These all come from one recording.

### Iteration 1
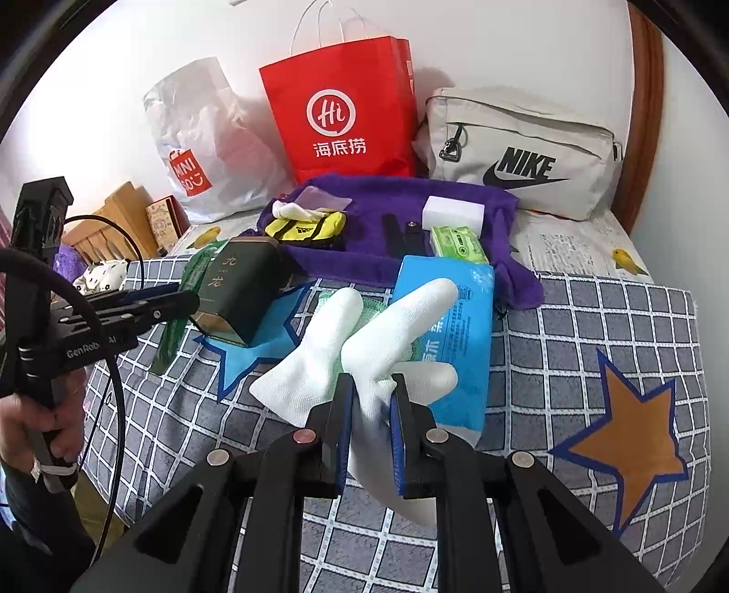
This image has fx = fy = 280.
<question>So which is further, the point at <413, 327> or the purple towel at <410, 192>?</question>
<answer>the purple towel at <410, 192></answer>
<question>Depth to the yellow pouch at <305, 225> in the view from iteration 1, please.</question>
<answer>37.8 cm</answer>

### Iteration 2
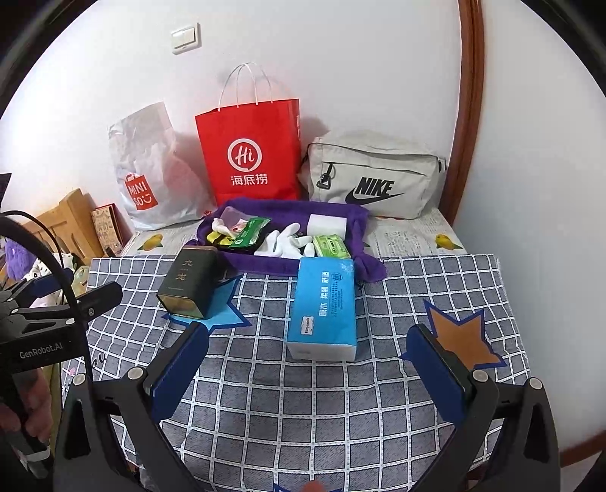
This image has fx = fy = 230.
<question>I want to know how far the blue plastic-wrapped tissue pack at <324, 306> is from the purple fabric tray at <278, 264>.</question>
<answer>14.0 cm</answer>

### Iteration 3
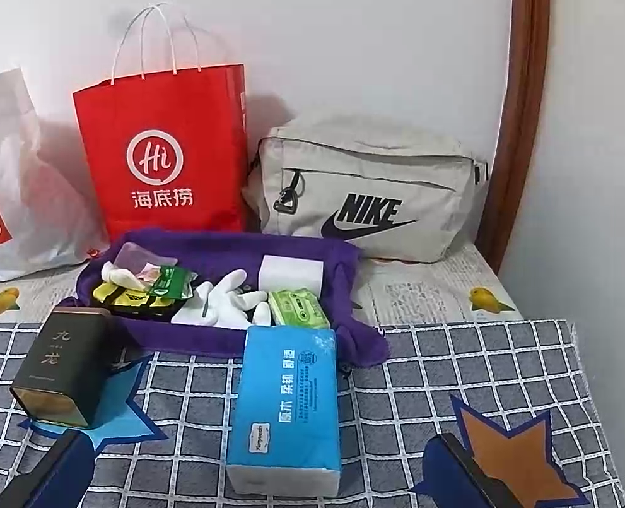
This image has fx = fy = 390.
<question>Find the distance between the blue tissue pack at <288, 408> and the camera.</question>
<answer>29.2 cm</answer>
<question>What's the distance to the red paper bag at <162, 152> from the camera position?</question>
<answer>50.4 cm</answer>
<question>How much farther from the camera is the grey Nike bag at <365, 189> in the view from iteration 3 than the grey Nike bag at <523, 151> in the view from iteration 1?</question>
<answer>23.1 cm</answer>
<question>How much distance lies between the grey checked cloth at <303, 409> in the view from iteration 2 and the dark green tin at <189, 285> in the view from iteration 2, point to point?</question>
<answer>24.8 cm</answer>
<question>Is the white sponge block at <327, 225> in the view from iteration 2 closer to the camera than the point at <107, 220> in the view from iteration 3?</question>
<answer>yes</answer>
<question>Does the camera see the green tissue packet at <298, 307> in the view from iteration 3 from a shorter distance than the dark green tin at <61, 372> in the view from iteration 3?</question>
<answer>no</answer>
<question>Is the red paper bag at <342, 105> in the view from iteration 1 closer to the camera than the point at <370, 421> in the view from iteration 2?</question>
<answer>no</answer>
